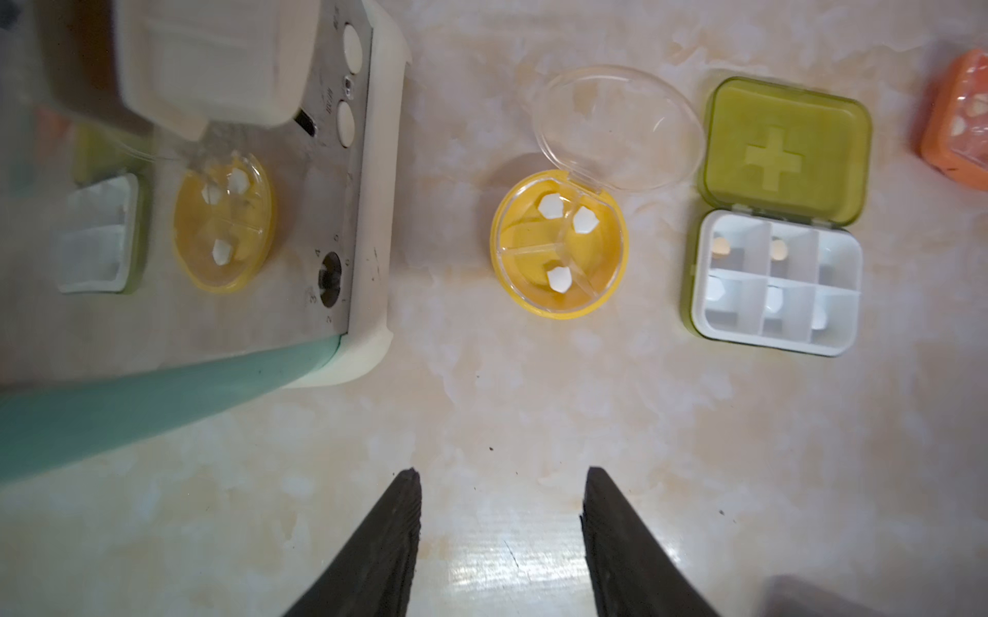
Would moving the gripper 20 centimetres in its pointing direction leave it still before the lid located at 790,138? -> no
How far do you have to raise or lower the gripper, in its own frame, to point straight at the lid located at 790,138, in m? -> It's 0.076 metres up in the gripper's frame.
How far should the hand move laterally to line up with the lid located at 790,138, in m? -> Probably 0.174 metres to the right.
